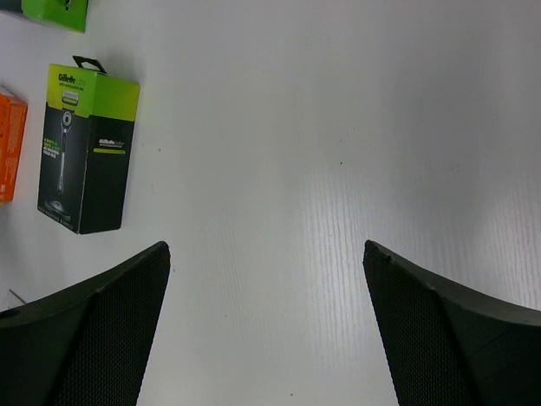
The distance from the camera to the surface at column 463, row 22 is 0.225 metres.
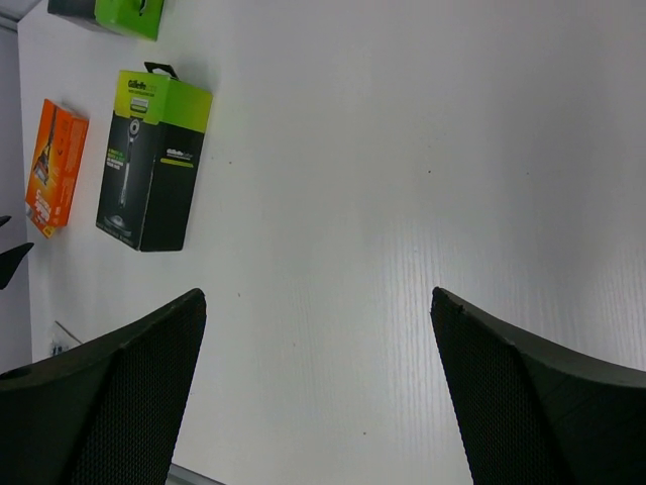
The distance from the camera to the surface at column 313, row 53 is 0.350 metres.
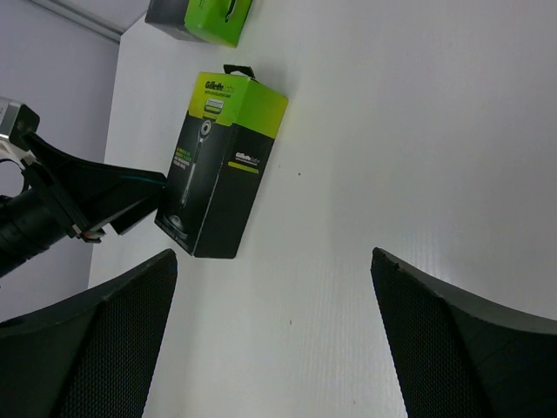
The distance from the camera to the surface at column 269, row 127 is 0.342 metres.
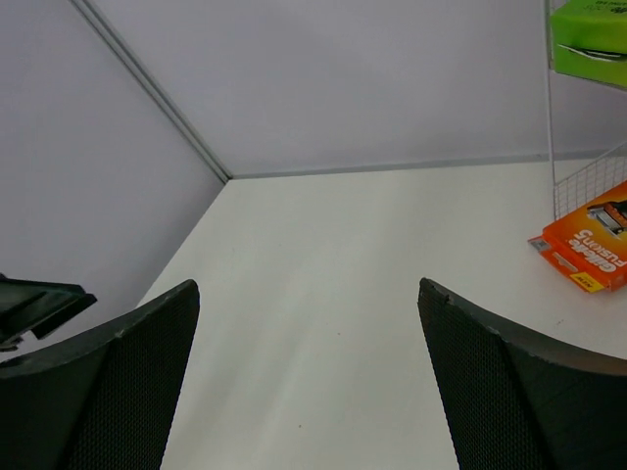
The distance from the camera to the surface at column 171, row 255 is 1.012 metres.
